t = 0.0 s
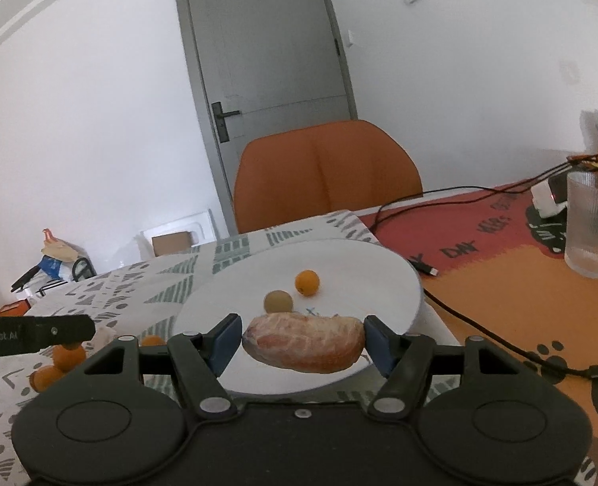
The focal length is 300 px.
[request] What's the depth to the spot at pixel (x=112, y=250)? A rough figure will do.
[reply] 167 centimeters.
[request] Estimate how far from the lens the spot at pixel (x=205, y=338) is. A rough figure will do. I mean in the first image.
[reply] 10 centimeters.
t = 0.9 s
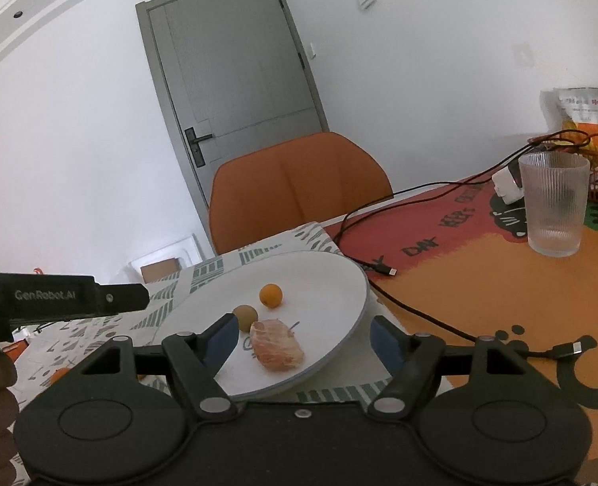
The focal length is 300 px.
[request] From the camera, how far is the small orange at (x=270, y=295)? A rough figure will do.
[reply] 30 centimeters.
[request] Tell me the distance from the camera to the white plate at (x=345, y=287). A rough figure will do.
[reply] 26 centimeters.
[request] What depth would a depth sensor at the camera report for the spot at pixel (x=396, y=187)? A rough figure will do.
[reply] 122 centimeters.
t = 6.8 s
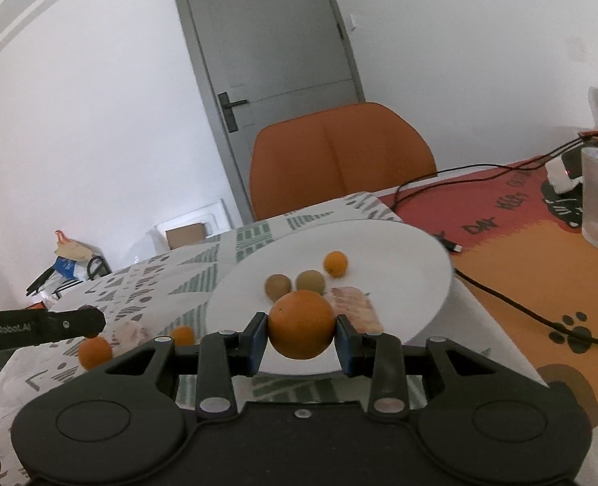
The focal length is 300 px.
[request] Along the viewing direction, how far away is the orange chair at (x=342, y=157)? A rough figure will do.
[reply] 77 centimeters.
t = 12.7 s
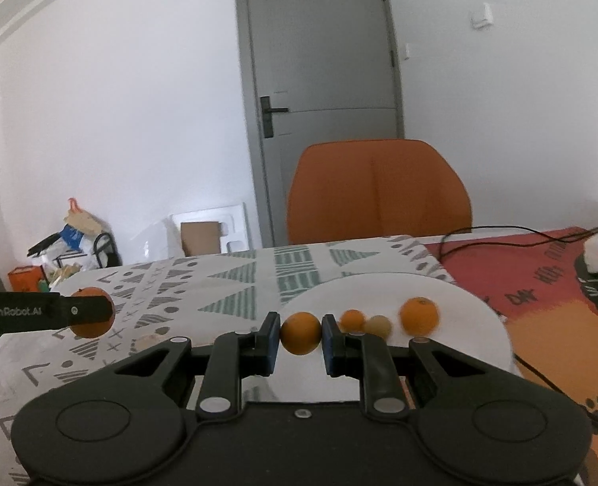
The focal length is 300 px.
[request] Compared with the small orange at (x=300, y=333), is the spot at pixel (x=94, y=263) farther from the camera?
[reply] Yep.
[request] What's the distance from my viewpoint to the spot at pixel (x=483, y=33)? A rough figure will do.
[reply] 68 centimeters.
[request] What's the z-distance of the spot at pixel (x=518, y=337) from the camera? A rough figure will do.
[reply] 24 centimeters.
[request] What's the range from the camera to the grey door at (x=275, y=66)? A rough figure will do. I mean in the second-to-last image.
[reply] 146 centimeters.
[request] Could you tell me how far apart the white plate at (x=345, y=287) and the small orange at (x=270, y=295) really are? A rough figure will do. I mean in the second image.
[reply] 8 centimeters.
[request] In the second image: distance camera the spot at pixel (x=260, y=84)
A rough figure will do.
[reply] 155 centimeters.
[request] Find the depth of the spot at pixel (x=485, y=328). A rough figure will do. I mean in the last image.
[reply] 21 centimeters.
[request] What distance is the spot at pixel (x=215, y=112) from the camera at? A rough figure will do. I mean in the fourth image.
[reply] 151 centimeters.
